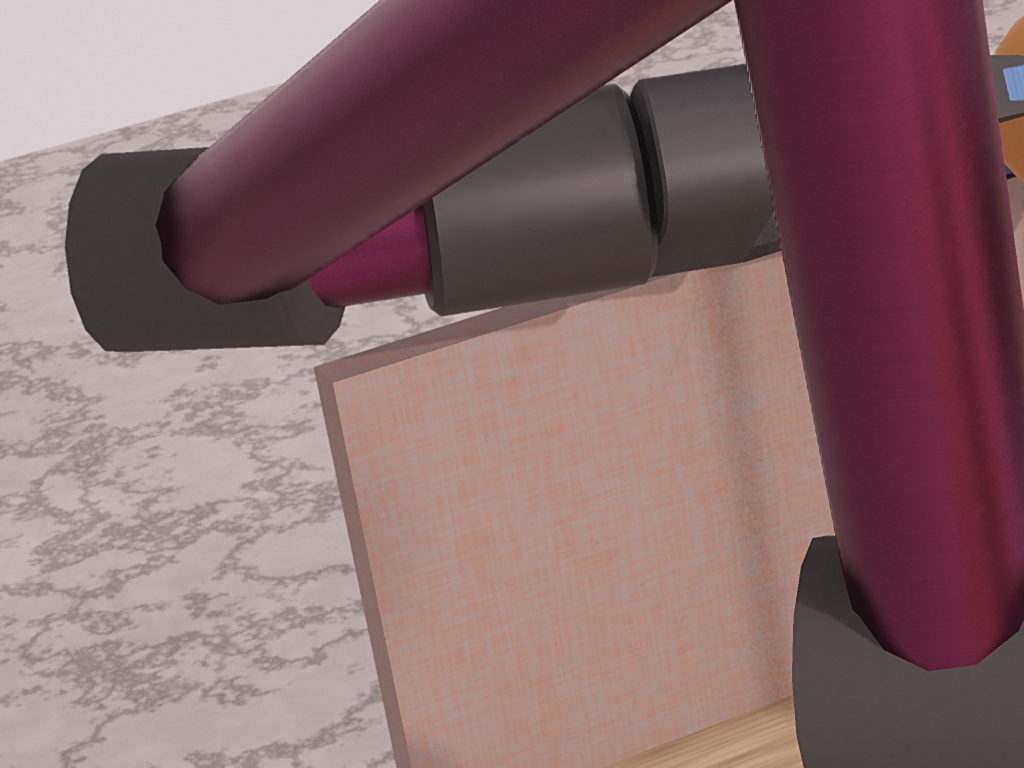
[request] Distance, the spot at pixel <181, 600> to the spot at pixel <14, 500> in m? Format: JSON
[reply] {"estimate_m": 0.45}
[request] Please verify whether the lens is less than 8.6 m from the spot at pixel <14, 500>. Format: JSON
[reply] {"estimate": true}
[request] What's nearer the camera in this picture, the spot at pixel <698, 314> or the spot at pixel <36, 315>? Format: JSON
[reply] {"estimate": "spot at pixel <698, 314>"}
[request] How far into the scene is the spot at pixel <181, 600>, counting from the camera in m? Format: JSON
[reply] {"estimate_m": 3.12}
[request] Out of the spot at pixel <375, 321> and the spot at pixel <389, 233>, which one is the farther away? Format: JSON
[reply] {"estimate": "spot at pixel <375, 321>"}
[request] What's the length of the vector from the spot at pixel <375, 321> to the spot at pixel <36, 315> in m? Format: JSON
[reply] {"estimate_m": 0.61}
[request] What distance separates the spot at pixel <698, 314> from the spot at pixel <900, 718> in m? Format: JSON
[reply] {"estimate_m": 0.36}
